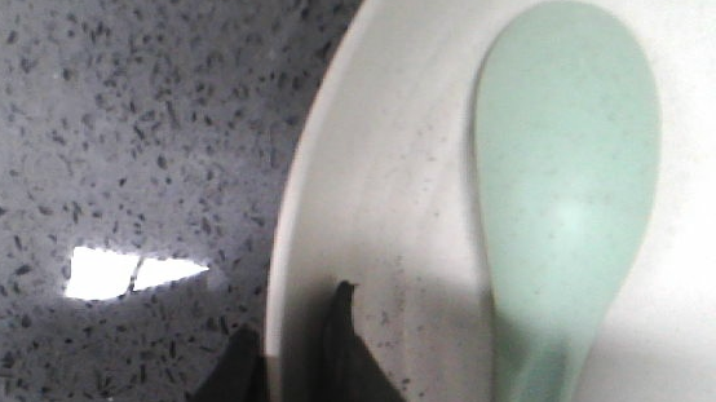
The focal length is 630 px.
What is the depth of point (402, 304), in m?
0.14
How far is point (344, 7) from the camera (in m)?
0.13
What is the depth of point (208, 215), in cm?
13.5
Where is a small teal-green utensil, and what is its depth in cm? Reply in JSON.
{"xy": [568, 102], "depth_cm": 13.5}
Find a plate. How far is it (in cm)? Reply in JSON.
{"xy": [378, 213], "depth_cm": 13.5}
